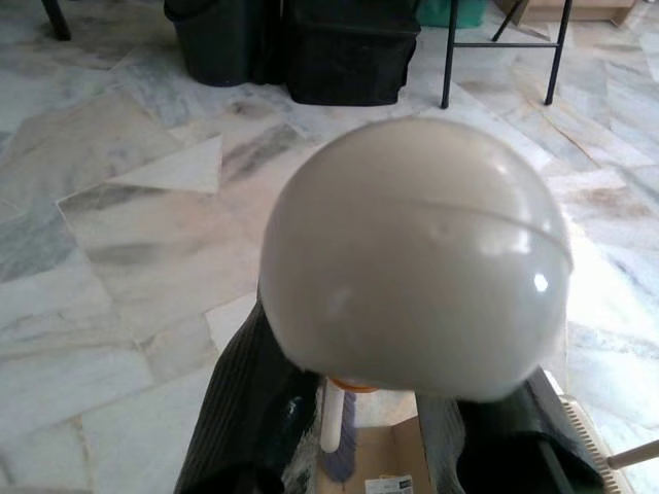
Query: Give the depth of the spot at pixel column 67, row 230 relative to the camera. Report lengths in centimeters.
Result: 88.6cm or so.
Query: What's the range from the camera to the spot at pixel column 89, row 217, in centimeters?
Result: 91.0cm or so.
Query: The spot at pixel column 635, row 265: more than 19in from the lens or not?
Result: Yes
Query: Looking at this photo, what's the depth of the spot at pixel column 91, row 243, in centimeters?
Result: Roughly 87.7cm from the viewpoint.
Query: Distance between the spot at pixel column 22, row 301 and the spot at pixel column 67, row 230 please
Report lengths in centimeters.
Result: Looks like 16.9cm.
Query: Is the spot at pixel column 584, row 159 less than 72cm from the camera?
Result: No
